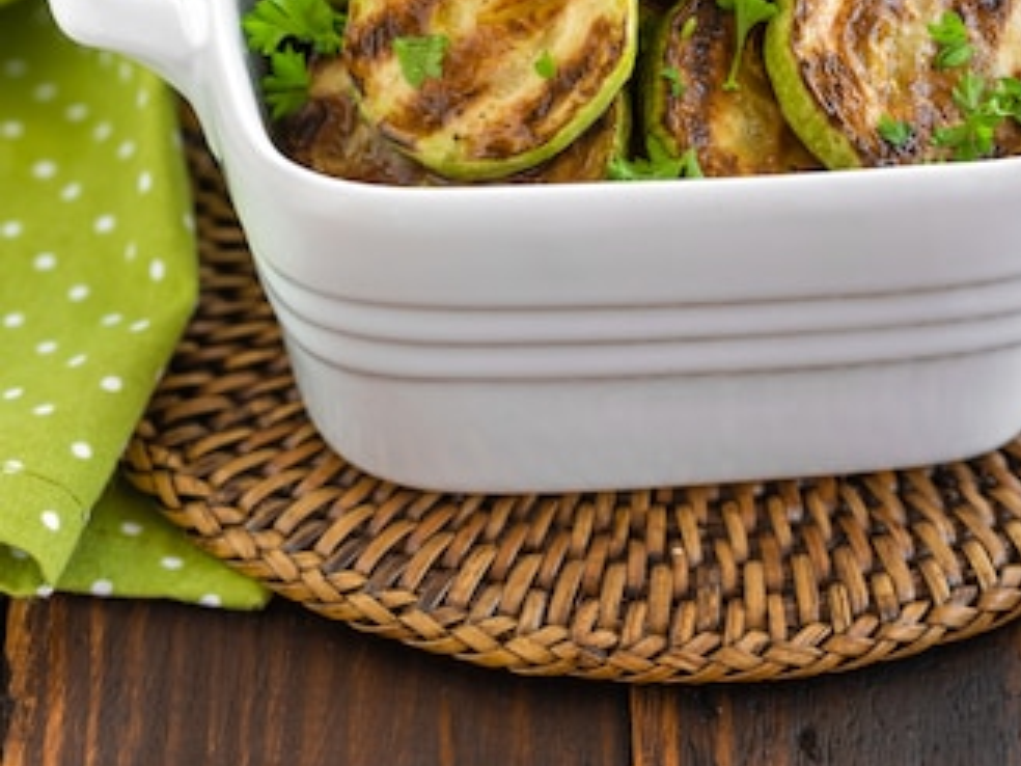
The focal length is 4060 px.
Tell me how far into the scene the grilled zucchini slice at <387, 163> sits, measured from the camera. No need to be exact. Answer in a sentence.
That's 60 centimeters.
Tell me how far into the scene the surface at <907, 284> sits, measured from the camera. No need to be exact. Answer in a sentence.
That's 58 centimeters.
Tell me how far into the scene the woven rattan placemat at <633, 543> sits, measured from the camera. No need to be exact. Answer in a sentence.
That's 60 centimeters.
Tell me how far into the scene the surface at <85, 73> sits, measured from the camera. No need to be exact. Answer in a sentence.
That's 70 centimeters.
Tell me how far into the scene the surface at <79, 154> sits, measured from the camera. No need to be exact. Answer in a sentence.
That's 68 centimeters.
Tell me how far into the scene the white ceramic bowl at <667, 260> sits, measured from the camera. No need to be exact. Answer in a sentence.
That's 57 centimeters.
